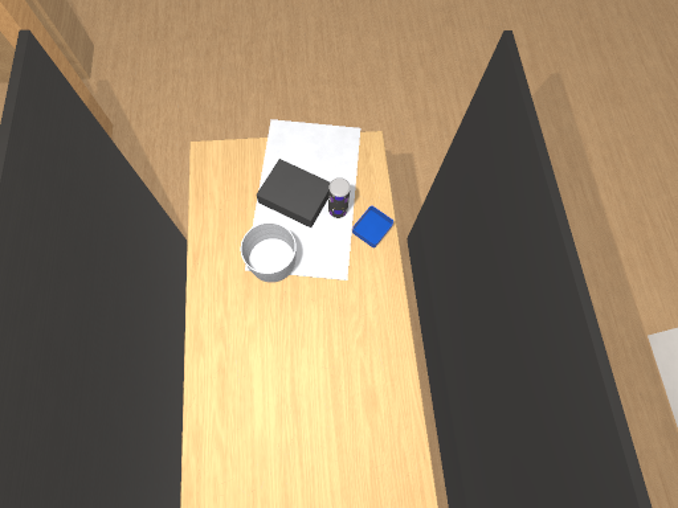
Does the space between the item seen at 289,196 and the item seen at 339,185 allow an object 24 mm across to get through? no
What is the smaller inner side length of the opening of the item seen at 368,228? 76 mm
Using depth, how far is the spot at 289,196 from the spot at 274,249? 146 mm
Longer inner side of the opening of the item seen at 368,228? 86 mm
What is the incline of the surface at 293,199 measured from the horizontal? 0 deg
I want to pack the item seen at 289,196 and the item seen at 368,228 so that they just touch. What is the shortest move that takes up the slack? 101 mm
